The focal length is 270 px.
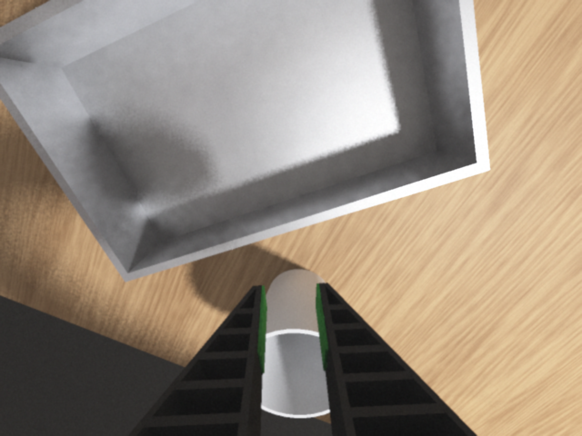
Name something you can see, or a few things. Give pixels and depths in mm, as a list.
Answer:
- bin (241, 113): 208 mm
- cup (294, 352): 247 mm

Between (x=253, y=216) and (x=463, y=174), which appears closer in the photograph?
(x=463, y=174)

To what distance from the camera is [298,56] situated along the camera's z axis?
0.192 m

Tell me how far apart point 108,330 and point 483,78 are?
423 millimetres

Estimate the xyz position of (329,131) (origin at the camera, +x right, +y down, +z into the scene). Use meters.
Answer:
(0.030, -0.067, 0.210)

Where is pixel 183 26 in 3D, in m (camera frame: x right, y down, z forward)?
(-0.075, -0.133, 0.189)

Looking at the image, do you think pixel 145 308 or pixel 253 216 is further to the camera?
pixel 145 308

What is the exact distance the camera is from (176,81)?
20.2 cm

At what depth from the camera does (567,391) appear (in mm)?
306

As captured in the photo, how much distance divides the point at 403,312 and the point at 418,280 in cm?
4.0

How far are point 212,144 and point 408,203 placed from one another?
0.171 meters

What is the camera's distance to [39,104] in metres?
0.177

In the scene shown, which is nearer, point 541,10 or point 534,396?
point 541,10

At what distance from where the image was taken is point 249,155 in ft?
0.722

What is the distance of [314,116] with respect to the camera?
20.7cm

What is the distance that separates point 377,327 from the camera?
11.16 inches

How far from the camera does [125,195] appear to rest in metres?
0.225

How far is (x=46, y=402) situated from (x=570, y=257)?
2.281m
